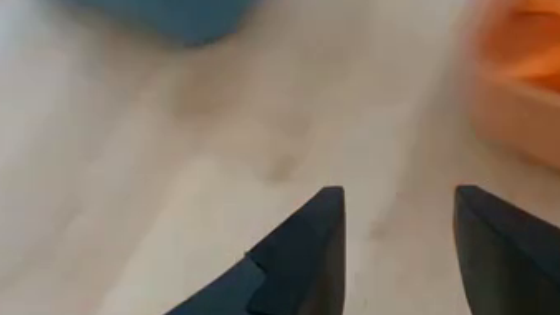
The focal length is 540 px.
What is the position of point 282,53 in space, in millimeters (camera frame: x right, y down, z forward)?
(2, -54, 276)

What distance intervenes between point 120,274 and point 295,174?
0.273 feet

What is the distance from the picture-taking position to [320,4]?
0.288 meters

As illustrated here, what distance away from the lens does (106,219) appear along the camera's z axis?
249mm

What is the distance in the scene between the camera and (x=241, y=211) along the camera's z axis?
9.36 inches

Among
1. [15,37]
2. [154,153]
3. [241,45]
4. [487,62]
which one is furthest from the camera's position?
[15,37]

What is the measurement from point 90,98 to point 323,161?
12.7 centimetres

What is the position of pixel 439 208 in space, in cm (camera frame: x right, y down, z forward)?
(6.7, 2.1, 22.0)

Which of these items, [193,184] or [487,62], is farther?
[193,184]

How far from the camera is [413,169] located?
0.757 feet

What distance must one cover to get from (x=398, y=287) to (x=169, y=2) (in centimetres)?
16.1

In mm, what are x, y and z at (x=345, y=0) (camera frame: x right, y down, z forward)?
(36, -86, 287)

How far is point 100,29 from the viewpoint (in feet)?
1.012

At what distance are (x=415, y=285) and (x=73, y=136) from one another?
177 mm

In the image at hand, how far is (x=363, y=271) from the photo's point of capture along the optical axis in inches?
8.45

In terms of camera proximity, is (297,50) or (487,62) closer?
(487,62)

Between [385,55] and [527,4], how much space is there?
0.235ft

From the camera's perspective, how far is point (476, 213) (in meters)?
0.089

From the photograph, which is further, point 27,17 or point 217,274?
point 27,17

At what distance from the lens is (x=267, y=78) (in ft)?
0.886

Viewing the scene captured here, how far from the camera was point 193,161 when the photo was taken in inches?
10.03

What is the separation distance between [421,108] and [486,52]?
4.6 cm

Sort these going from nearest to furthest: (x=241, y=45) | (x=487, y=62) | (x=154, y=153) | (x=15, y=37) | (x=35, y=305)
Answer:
(x=487, y=62), (x=35, y=305), (x=154, y=153), (x=241, y=45), (x=15, y=37)
